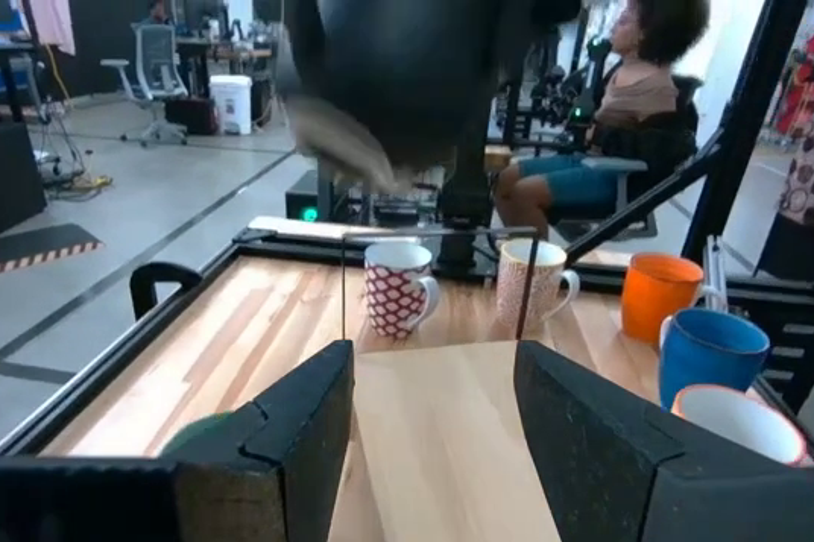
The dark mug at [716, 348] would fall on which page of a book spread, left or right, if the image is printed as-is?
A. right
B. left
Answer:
A.
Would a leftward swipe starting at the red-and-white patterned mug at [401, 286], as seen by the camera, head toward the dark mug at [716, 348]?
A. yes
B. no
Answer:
B.
